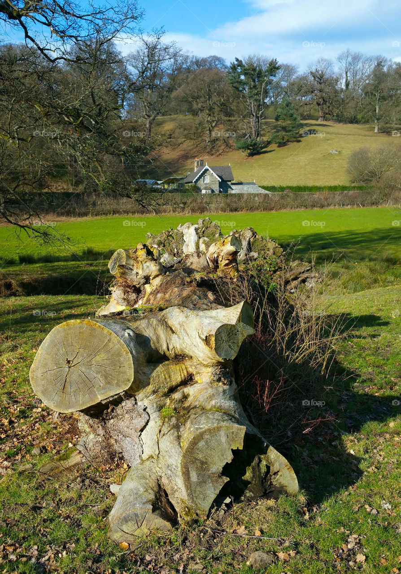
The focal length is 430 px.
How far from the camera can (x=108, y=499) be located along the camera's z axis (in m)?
4.25

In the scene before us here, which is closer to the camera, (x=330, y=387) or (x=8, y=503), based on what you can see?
(x=8, y=503)

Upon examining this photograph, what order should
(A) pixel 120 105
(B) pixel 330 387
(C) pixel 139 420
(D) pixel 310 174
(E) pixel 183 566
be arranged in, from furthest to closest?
(D) pixel 310 174 > (A) pixel 120 105 > (B) pixel 330 387 > (C) pixel 139 420 > (E) pixel 183 566

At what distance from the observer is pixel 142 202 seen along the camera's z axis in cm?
1227

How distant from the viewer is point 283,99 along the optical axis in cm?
7881

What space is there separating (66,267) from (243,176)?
5725 centimetres

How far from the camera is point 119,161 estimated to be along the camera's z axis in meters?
21.0

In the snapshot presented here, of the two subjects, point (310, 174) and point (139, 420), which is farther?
point (310, 174)

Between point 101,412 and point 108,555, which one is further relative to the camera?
point 101,412

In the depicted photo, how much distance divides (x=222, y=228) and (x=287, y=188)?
3633 cm

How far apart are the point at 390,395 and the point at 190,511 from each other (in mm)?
4109

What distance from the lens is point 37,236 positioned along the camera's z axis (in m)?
11.1

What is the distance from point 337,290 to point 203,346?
11571 millimetres

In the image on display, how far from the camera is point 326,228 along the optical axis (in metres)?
34.5

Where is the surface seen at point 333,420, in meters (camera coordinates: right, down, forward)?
(1.79, 1.79, 5.77)

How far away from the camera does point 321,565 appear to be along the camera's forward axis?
3457 millimetres

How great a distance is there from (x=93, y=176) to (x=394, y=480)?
9.23 m

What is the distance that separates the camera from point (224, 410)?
3920 mm

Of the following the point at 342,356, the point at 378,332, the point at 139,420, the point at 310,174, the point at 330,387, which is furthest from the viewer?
the point at 310,174

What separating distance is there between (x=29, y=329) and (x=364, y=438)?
7.26 m

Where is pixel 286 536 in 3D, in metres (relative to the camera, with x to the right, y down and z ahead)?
(0.74, 2.16, 3.72)

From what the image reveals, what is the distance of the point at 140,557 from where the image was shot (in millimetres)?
3533

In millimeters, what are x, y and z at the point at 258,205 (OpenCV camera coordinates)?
(5969, -8430, 44594)
